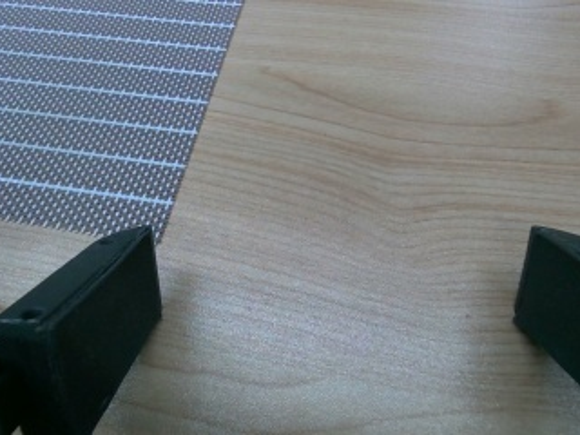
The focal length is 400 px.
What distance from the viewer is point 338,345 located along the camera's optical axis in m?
0.095

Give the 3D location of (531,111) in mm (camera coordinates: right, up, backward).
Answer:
(80, 35, -126)

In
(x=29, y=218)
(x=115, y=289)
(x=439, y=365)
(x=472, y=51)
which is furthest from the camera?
(x=472, y=51)

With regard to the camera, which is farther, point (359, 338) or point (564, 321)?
point (359, 338)

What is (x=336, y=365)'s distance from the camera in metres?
0.093

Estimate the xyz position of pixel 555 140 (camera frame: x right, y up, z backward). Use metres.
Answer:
(0.084, 0.024, -0.120)

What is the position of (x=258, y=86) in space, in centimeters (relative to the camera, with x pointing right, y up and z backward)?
(-1.1, 4.4, -13.3)

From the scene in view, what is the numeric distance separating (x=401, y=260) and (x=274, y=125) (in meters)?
0.057

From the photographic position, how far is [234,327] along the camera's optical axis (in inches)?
3.85

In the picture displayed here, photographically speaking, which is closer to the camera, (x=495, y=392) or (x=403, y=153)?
(x=495, y=392)

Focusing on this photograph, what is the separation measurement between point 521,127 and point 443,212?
4.3 cm

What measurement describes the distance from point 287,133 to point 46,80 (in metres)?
0.086

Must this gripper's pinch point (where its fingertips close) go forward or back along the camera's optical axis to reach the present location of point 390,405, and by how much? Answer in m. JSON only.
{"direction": "back", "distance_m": 0.024}

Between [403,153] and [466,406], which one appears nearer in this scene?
[466,406]

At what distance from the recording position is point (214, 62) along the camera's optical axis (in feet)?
0.455

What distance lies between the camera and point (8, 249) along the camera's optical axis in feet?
0.360

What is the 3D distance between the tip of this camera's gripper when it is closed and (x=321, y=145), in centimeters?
3.0

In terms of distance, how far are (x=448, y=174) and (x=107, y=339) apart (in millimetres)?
98

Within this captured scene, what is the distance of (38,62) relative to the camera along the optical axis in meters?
0.141

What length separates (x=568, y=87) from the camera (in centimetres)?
13.0

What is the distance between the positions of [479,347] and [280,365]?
4.8 centimetres

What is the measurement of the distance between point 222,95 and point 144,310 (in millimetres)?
79

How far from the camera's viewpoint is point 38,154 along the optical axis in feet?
0.404

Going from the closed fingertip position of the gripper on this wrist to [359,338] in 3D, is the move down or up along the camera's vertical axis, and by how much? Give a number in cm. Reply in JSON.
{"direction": "down", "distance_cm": 2.3}

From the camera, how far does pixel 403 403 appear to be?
8.8 cm

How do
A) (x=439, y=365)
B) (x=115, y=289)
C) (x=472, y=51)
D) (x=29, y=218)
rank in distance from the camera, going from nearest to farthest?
(x=115, y=289) → (x=439, y=365) → (x=29, y=218) → (x=472, y=51)

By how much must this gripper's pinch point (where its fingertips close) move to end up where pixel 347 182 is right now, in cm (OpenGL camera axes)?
(0.4, 1.7, -0.3)
